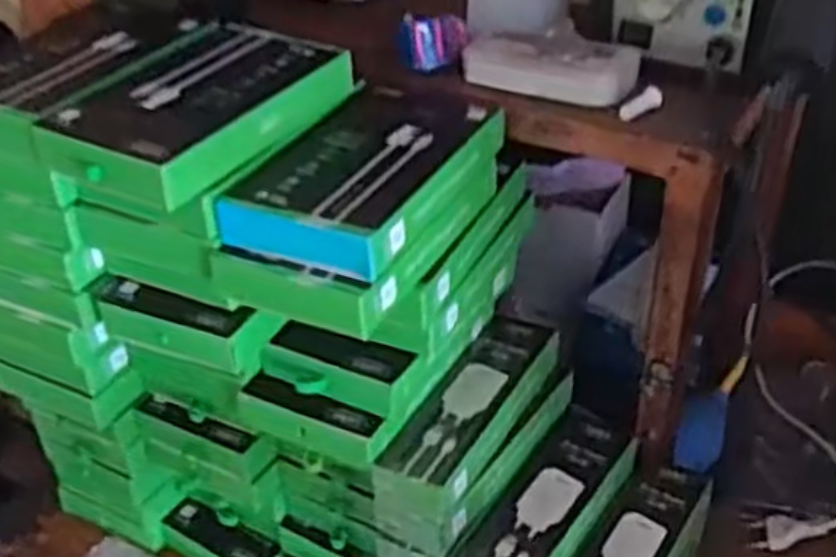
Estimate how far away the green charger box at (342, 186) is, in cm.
53.6
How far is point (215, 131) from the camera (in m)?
0.526
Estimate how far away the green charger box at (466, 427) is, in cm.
60.0
